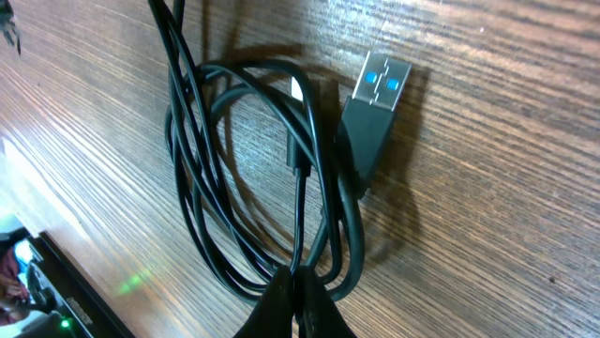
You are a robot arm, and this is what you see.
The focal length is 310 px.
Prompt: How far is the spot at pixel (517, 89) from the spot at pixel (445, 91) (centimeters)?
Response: Estimated: 1.6 cm.

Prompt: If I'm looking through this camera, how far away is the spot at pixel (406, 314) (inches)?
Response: Close to 4.4 in.

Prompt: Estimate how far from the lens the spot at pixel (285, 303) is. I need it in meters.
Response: It's 0.068 m away.

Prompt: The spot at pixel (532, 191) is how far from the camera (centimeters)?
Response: About 7.7 cm.

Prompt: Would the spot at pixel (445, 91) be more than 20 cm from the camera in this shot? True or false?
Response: False.

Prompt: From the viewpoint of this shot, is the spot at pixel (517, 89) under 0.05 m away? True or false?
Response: False.

